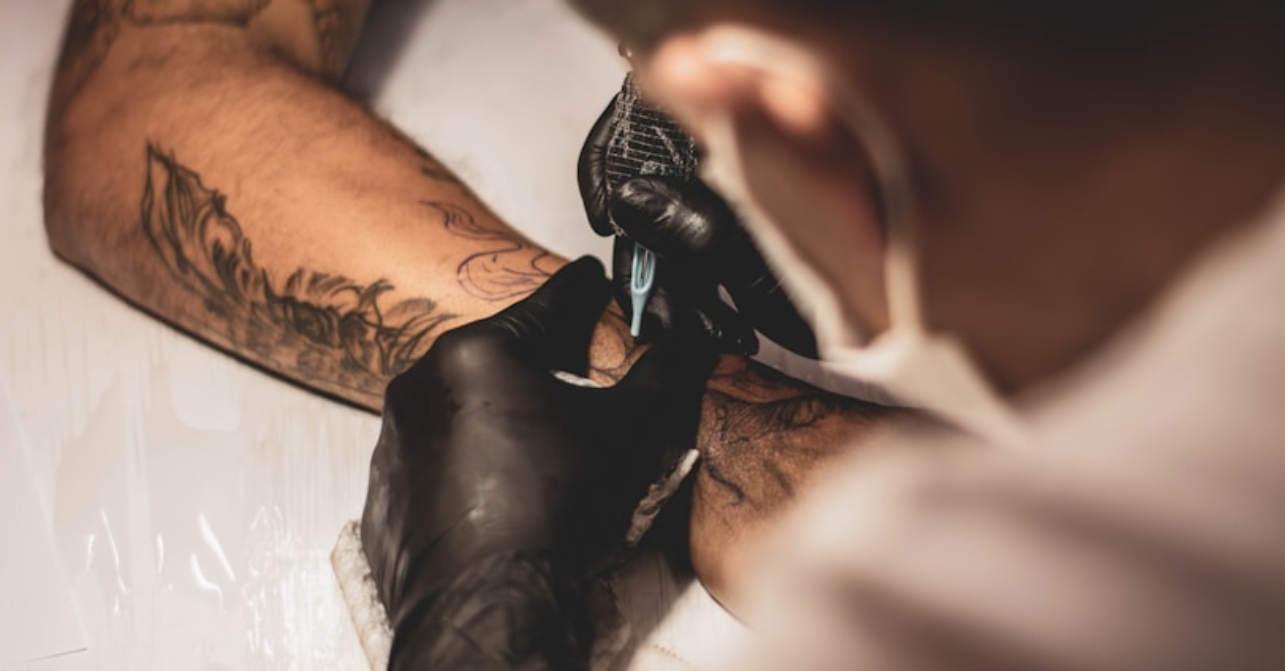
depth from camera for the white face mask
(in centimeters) roughly 41.0 cm
